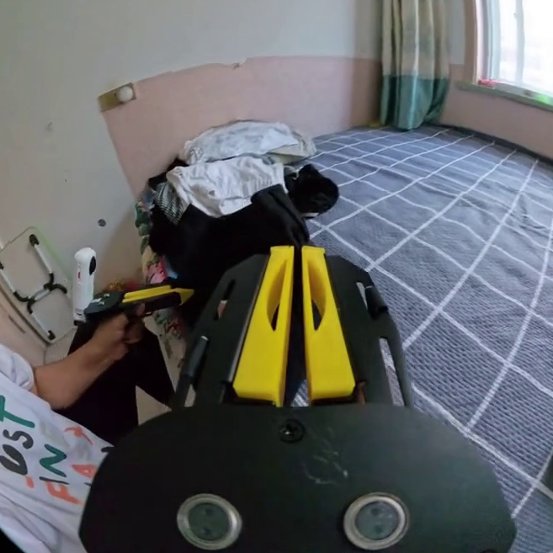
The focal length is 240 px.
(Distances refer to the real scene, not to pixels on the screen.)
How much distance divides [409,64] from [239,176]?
1578mm

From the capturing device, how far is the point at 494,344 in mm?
343

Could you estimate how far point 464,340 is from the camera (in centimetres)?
37.3

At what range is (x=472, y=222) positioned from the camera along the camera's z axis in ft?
1.929

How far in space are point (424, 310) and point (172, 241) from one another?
69.6 cm

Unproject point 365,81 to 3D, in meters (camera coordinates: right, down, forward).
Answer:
(0.658, -1.517, 1.359)

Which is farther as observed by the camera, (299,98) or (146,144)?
(299,98)

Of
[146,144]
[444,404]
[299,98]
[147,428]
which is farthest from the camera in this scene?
[299,98]

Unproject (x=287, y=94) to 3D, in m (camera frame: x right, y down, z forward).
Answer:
(0.037, -1.142, 1.226)

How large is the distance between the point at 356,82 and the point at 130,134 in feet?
5.248

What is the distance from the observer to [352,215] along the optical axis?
712 millimetres

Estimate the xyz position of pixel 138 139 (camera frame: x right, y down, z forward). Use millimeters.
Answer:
(-765, -698, 1026)

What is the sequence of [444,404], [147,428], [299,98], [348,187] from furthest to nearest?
[299,98]
[348,187]
[444,404]
[147,428]

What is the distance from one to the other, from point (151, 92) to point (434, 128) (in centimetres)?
196.3

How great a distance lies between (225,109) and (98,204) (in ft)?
2.994

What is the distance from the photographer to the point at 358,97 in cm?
141.8

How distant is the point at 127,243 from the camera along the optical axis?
1.324m

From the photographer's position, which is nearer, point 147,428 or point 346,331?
point 147,428

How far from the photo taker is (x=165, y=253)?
0.708 m

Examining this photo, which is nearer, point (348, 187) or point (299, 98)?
point (348, 187)

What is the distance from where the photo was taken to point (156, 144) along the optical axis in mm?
1086

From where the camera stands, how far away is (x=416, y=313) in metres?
0.443

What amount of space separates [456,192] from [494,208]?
0.167m
